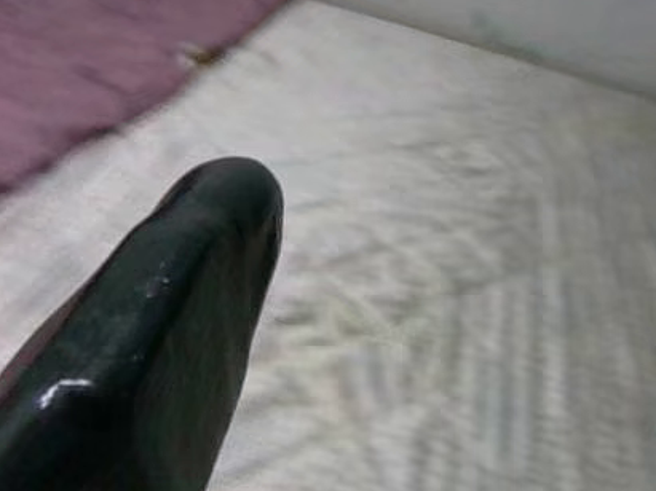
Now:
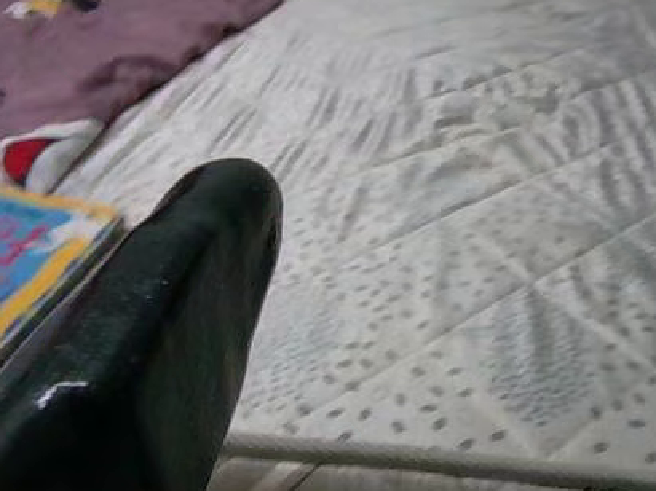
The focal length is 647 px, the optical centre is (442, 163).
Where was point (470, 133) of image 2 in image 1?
[305, 342]
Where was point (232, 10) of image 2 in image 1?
[111, 106]
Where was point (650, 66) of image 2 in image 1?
[531, 265]
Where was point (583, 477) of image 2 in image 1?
out of view
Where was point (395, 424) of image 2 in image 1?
out of view
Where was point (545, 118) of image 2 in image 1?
[391, 332]
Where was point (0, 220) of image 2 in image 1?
out of view
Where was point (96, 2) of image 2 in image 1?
out of view
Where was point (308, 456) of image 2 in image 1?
out of view
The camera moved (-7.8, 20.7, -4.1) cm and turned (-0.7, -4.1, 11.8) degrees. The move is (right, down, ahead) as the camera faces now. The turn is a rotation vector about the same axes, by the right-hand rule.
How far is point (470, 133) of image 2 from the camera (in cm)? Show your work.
In image 1: (305, 342)
Lens distortion: small
With the camera's turn undone = (305, 342) rotated by (0.7, 4.1, -11.8) degrees = (391, 351)
Shift in y = 351 - 133 = 218 px
Pixels from centre = 351 - 163 = 188 px
Depth = (focal length · move down - pixels from centre · move ahead) / shift = (647 · 20.7 - 188 · (-4.1)) / 218 = (13392.9 - (-770.8)) / 218 = 14163.7 / 218 = 65.0 cm
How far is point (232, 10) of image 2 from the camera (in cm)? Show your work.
In image 1: (111, 106)
Lens distortion: small
With the camera's turn undone = (111, 106) rotated by (0.7, 4.1, -11.8) degrees = (162, 162)
Shift in y = 162 - 10 = 152 px
Pixels from centre = 162 - 163 = -1 px
Depth = (focal length · move down - pixels from centre · move ahead) / shift = (647 · 20.7 - (-1) · (-4.1)) / 152 = (13392.9 - 4.1) / 152 = 13388.8 / 152 = 88.1 cm
